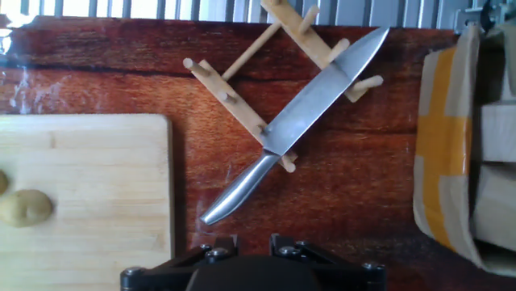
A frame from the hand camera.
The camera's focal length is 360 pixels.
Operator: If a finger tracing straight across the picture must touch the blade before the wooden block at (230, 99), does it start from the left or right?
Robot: right
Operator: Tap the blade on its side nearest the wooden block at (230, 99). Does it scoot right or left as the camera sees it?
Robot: right
